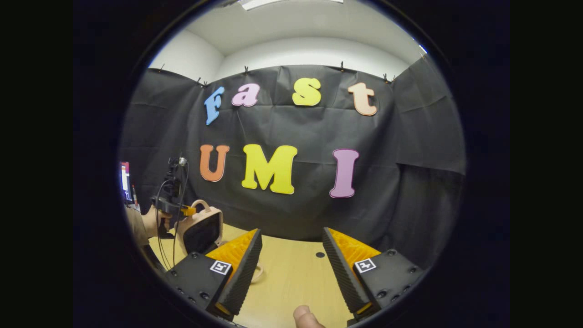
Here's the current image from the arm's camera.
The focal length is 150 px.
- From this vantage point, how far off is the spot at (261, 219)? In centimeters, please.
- roughly 92.6 cm
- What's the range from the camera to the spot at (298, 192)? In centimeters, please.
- roughly 84.3 cm
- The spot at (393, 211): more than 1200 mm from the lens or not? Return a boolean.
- false
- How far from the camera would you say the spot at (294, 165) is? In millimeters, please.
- roughly 842 mm
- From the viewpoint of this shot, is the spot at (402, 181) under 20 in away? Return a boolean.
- false
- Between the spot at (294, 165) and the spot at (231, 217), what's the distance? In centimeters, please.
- roughly 63.4 cm
